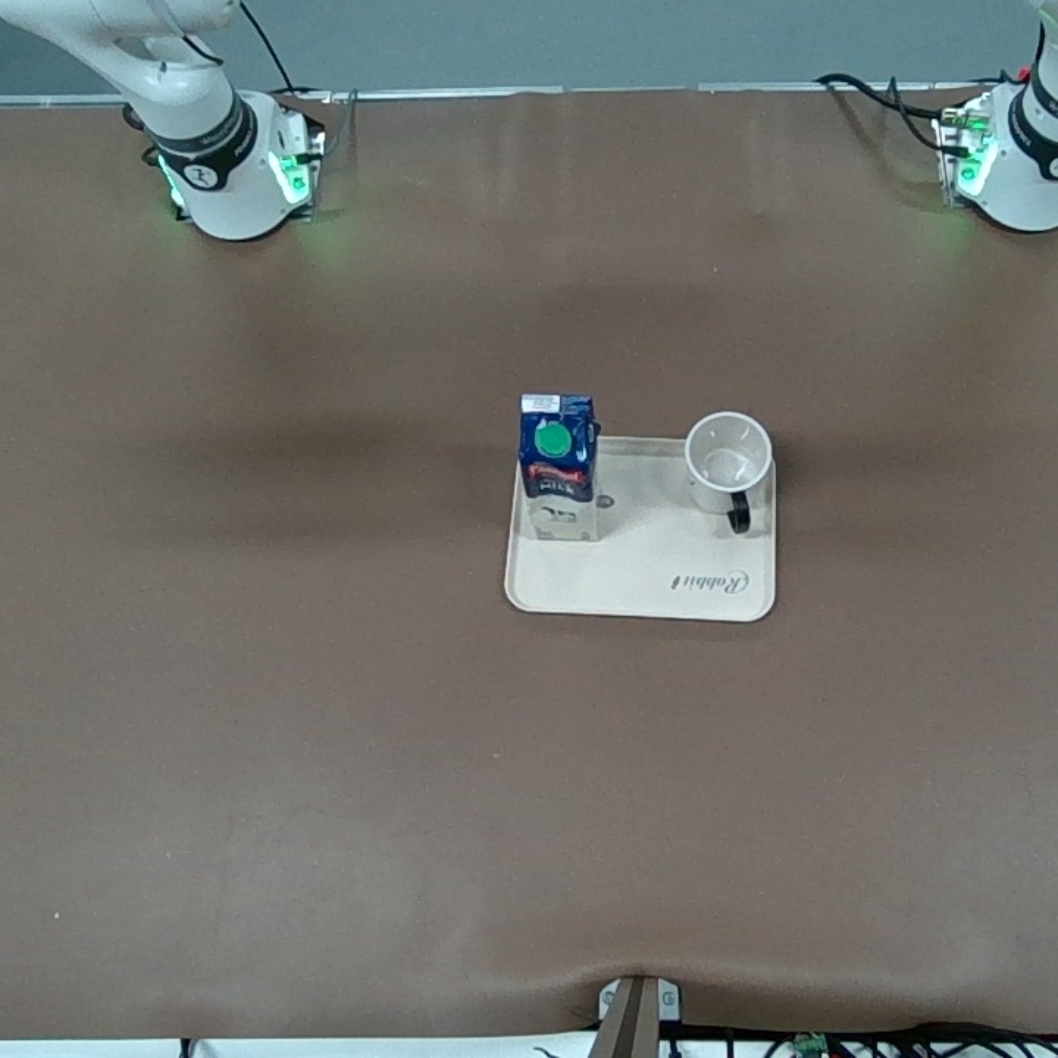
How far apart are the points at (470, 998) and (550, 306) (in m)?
0.80
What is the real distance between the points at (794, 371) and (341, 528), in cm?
58.1
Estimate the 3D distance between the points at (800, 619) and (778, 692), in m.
0.09
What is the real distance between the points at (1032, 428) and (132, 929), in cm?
114.2
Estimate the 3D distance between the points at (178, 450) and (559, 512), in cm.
50.2
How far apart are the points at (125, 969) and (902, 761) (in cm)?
82.5
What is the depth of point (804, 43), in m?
2.42
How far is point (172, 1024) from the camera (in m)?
0.95
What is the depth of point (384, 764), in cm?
104.4
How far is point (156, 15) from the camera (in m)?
0.95
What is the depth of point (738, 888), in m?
0.99
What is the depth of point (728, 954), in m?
0.96
